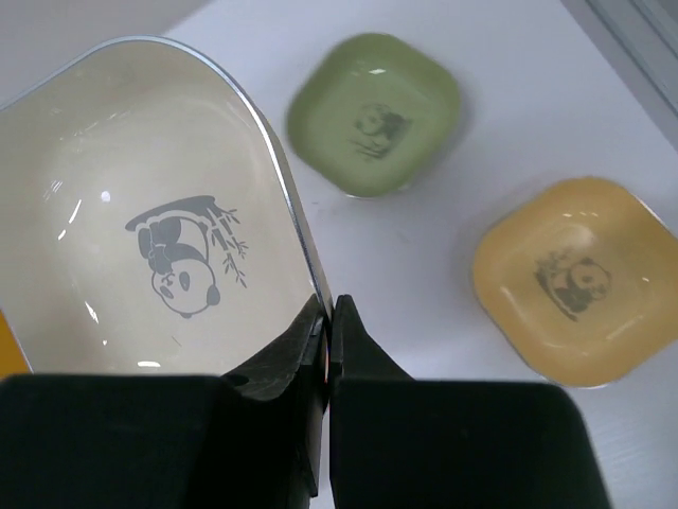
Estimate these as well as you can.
Is the green plate more than 300 mm in width? nope
For this image, determine the depth of the green plate. Roughly is fine. approx. 408 mm
